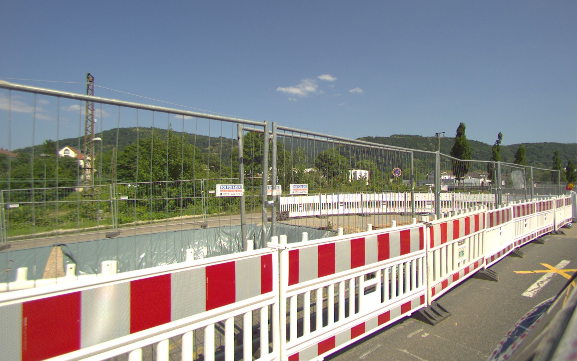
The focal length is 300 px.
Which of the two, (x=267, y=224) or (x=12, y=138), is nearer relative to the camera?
(x=12, y=138)

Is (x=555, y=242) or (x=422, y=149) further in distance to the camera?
(x=555, y=242)

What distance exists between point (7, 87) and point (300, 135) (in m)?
2.26

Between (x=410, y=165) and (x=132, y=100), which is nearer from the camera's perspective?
(x=132, y=100)

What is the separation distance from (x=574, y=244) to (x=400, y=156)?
6116 mm

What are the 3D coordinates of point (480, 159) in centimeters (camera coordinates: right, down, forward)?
(406, -34, 618)

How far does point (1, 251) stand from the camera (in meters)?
10.2

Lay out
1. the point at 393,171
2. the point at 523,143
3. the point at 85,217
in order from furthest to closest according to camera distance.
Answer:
the point at 523,143
the point at 393,171
the point at 85,217

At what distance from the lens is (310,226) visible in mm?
11029

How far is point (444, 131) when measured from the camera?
46425mm

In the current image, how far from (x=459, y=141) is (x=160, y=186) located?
22.1 meters

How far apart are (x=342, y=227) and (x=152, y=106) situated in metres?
8.69

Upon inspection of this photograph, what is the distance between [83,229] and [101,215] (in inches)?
102

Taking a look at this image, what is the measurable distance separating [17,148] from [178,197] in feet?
2.90

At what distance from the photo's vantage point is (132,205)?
698 inches

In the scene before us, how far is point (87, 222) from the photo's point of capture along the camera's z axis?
51.6ft

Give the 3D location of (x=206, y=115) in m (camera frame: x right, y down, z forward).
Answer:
(-0.58, -0.44, 2.20)

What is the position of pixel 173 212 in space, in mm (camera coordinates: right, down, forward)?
(-6392, 1967, 17100)

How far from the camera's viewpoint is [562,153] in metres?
40.0

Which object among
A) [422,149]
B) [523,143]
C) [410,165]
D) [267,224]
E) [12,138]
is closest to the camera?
[12,138]

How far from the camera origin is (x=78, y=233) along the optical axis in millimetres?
14069

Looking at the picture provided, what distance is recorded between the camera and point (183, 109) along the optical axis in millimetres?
2092

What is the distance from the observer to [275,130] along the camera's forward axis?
107 inches
